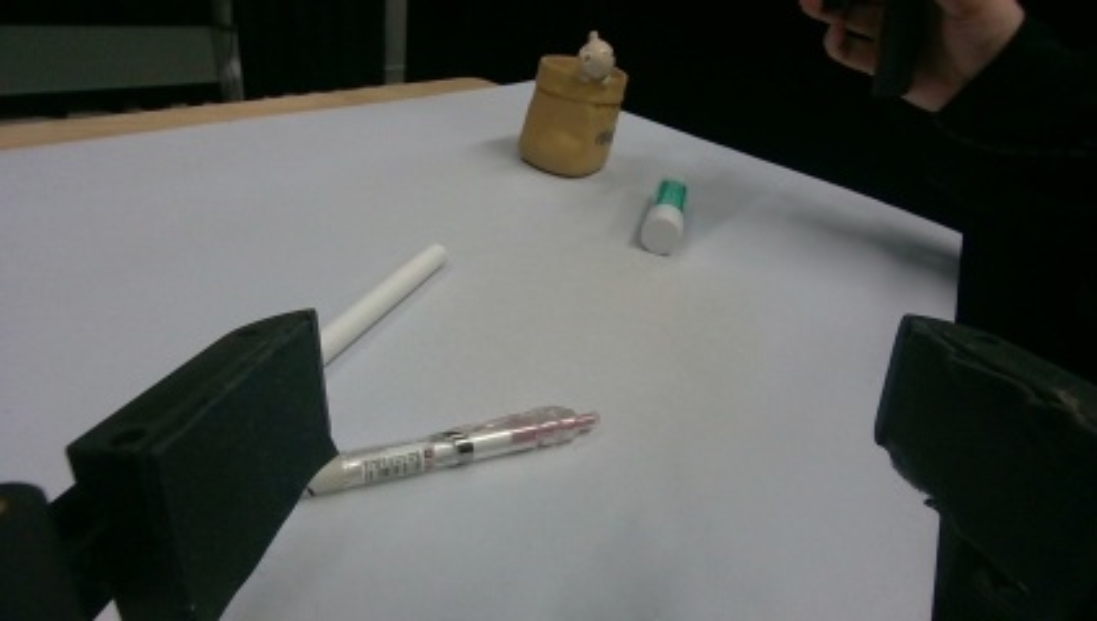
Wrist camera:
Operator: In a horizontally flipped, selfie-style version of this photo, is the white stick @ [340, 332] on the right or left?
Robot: right
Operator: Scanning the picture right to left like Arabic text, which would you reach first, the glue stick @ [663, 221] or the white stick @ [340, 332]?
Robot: the glue stick
